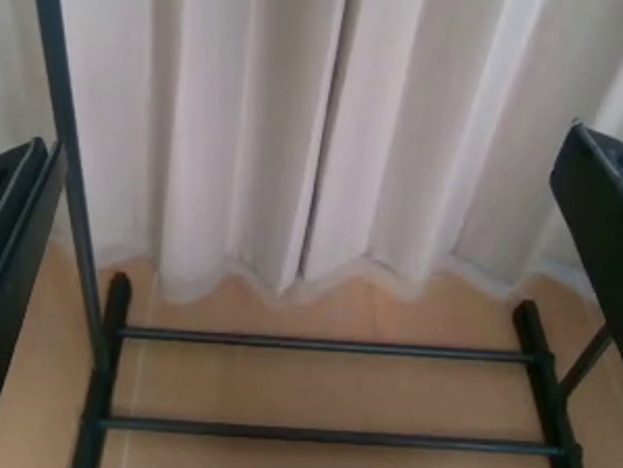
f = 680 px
**Question:** Is the surface at (227, 242) farther from the camera than the surface at (171, 11)?
**Answer:** Yes.

**Question:** what is distance of the surface at (474, 417) to the camera
Answer in m. Digits only.
**Answer:** 1.184

**Question:** I need to know which is nearer the camera, the surface at (524, 390) or the surface at (395, 34).
**Answer:** surface at (395, 34)

**Question:** Range to the surface at (584, 464)? Answer in m. Digits only.
**Answer:** 1.154

**Question:** Tell me the distance from the viewpoint to the surface at (109, 227). Answer in m. Digits only.
**Answer:** 1.213

**Question:** how far apart the surface at (171, 11) and the surface at (395, 34)
Answer in m. Digits only.
**Answer:** 0.309

**Question:** So how far is the surface at (227, 242) from the surface at (524, 390)? Answer in m. Digits only.
**Answer:** 0.588

